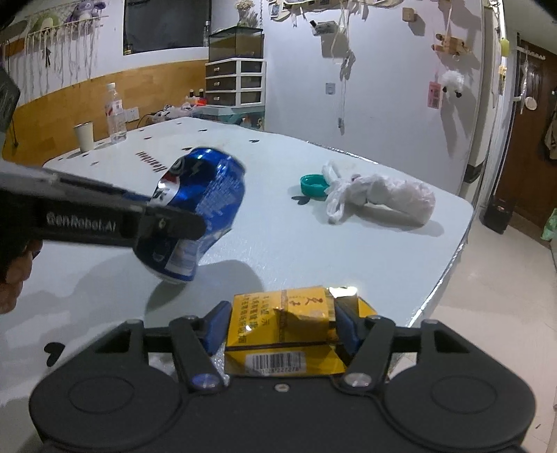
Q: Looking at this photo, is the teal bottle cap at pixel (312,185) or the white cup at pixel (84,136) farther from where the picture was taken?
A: Looks like the white cup.
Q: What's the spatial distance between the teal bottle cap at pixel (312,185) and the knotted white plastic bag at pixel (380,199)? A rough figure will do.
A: Around 98 millimetres.
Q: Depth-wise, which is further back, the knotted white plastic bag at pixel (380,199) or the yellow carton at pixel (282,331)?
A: It would be the knotted white plastic bag.
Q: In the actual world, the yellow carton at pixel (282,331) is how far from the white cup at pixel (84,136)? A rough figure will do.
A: Straight line: 996 millimetres.
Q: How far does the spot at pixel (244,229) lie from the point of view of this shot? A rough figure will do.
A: 292 millimetres, roughly.
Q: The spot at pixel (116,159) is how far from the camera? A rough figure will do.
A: About 566 millimetres.
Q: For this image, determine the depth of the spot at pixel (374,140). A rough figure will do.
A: Close to 1000 millimetres.
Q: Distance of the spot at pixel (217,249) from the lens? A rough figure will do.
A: I'd estimate 259 millimetres.
